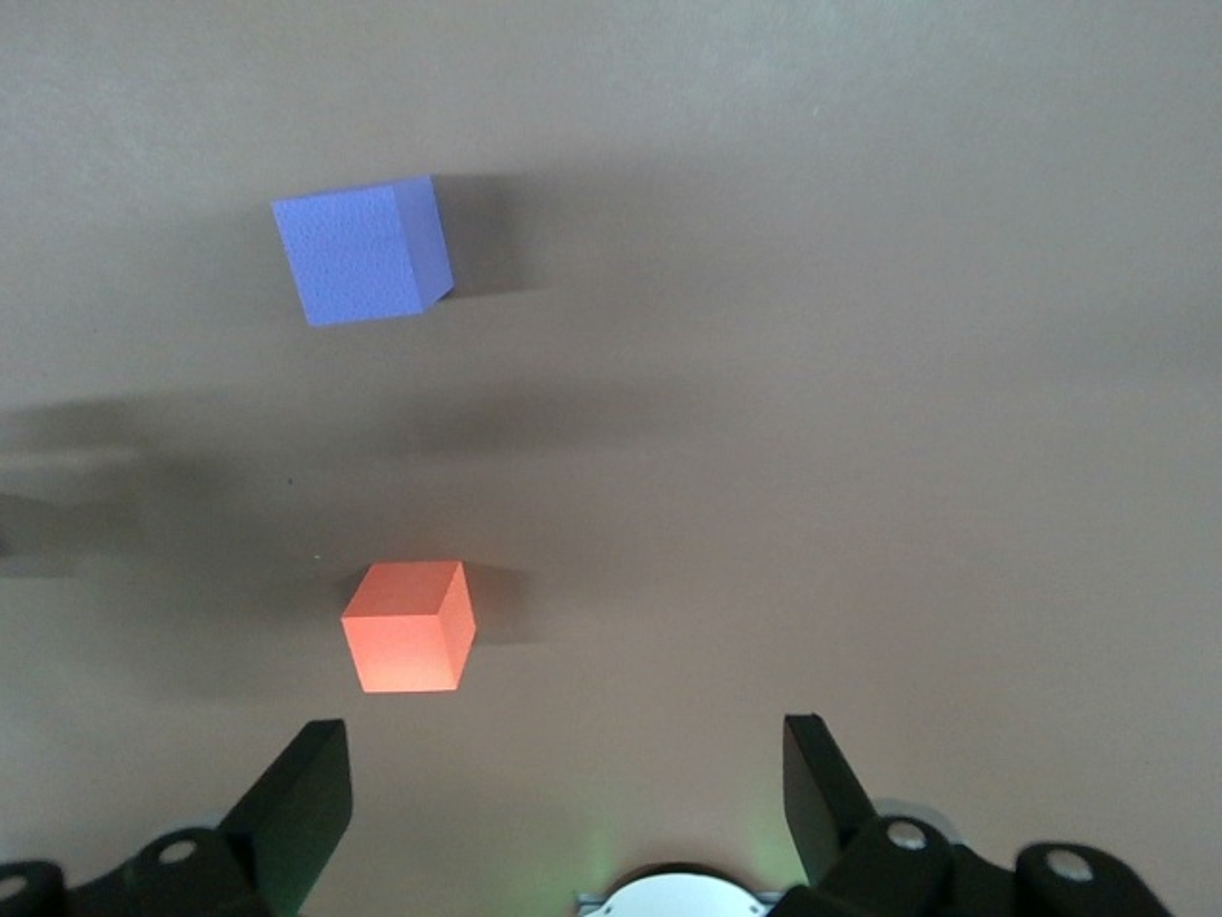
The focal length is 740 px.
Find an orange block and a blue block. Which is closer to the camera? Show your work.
Orange block: pixel (409, 621), depth ≈ 44.6 cm
Blue block: pixel (363, 247), depth ≈ 34.8 cm
Compare the depths: 34.8 < 44.6
Closer: blue block
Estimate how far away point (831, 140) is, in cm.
36.5
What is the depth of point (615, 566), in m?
0.487
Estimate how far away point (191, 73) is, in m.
0.371
